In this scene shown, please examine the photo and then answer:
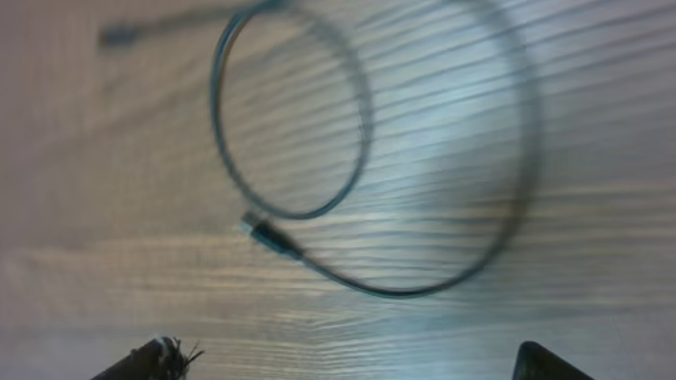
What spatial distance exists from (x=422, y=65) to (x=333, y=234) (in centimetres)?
12.1

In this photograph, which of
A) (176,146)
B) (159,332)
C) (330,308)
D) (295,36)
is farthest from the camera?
(159,332)

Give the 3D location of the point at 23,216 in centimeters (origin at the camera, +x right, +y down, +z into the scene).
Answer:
(-27.3, 2.3, 37.8)

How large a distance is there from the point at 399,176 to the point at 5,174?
0.34m

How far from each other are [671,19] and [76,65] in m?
0.39

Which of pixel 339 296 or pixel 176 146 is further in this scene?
pixel 176 146

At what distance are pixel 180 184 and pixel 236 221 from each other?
5.1 centimetres

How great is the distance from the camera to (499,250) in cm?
25.2

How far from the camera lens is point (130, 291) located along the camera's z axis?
0.35 meters

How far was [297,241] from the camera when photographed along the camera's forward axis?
295mm

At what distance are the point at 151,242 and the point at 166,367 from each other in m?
0.27

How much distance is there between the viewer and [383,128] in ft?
0.87

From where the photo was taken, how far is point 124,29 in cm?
31.4

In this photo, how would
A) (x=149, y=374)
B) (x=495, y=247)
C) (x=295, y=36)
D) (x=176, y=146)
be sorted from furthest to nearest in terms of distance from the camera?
(x=176, y=146), (x=295, y=36), (x=495, y=247), (x=149, y=374)

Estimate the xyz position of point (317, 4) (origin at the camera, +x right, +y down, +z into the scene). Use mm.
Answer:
(-12, -114, 266)

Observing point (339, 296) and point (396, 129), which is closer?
point (396, 129)

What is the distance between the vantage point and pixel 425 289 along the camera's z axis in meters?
0.27

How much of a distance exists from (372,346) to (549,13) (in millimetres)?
229

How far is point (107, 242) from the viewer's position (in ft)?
1.15

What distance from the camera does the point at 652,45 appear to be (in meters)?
0.21

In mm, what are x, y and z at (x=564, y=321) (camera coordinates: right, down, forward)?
(136, 78, 245)

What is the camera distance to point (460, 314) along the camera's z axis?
0.870ft

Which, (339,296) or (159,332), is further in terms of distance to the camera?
(159,332)
